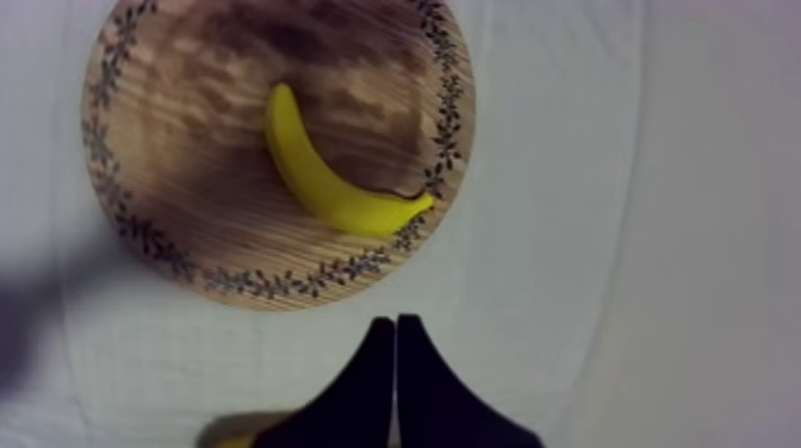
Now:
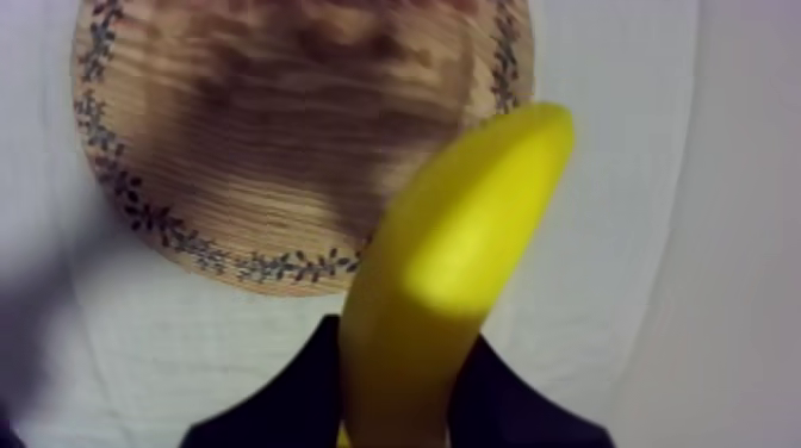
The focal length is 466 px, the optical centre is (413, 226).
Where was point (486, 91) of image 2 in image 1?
[431, 141]
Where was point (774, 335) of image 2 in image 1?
[712, 374]
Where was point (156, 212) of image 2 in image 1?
[141, 223]
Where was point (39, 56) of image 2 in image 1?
[57, 80]
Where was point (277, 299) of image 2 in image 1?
[237, 310]
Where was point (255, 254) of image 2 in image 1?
[221, 268]
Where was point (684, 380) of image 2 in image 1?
[628, 420]
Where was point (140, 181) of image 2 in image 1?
[130, 195]
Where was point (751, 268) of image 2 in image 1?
[689, 311]
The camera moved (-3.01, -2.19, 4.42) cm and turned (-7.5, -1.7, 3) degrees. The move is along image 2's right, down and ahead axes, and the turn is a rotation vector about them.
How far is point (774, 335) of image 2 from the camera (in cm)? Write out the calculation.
Match in image 1: (712, 374)
Lens distortion: too large to triangulate
Depth by eye: about 33.3 cm
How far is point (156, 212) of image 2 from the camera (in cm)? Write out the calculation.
Match in image 1: (141, 223)
Lens distortion: too large to triangulate
Depth by eye: about 25.4 cm
